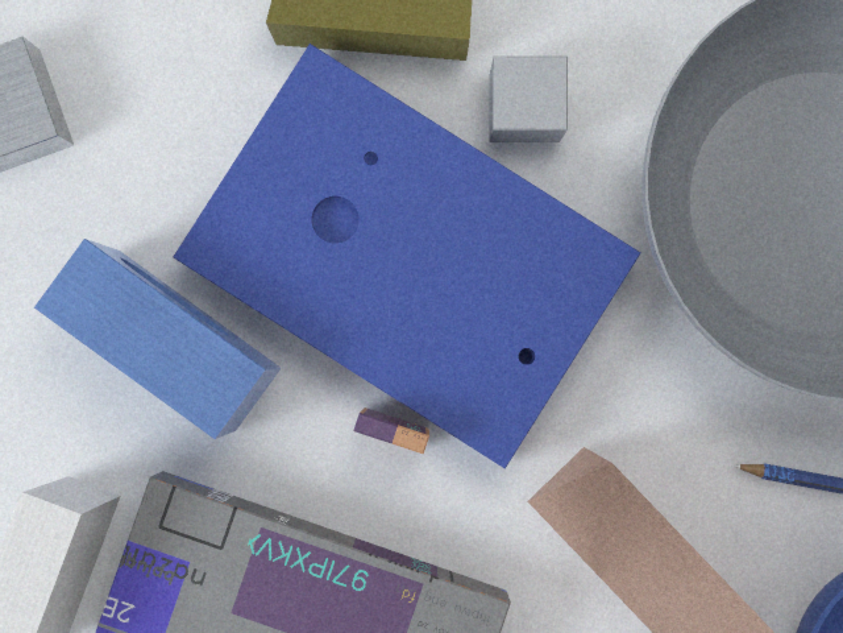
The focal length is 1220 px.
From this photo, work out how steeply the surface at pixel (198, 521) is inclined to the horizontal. 0 deg.
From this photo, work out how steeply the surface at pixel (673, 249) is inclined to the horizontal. 48 deg.
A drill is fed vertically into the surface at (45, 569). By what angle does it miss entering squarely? 0 deg.
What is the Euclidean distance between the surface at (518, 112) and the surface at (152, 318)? 183 millimetres.
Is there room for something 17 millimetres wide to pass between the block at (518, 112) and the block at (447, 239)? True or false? False.
